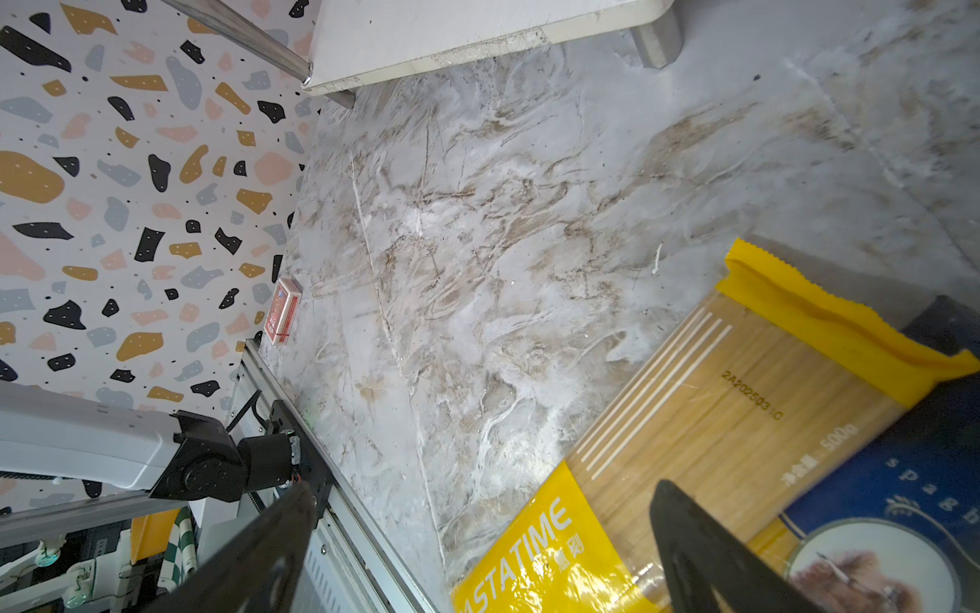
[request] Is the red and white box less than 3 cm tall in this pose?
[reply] yes
